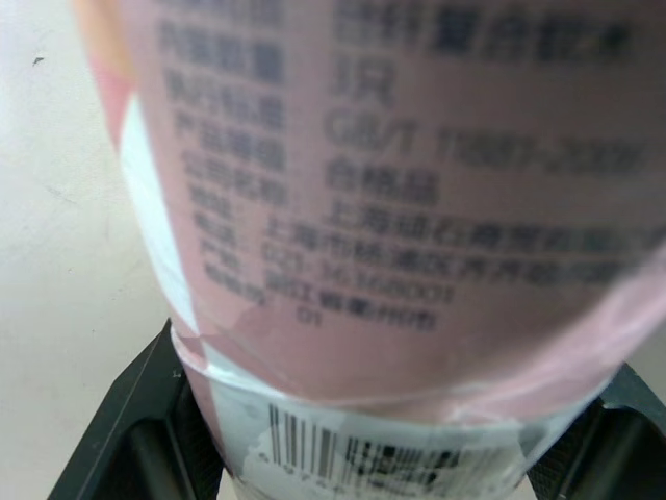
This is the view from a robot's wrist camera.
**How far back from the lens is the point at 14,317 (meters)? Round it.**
Roughly 0.10 m

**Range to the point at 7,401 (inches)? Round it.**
Roughly 4 in

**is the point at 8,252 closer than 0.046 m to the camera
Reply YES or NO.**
NO

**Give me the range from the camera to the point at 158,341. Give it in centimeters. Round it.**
Roughly 7 cm

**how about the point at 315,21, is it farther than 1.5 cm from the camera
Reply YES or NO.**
YES

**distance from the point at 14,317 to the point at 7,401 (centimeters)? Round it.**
Roughly 2 cm

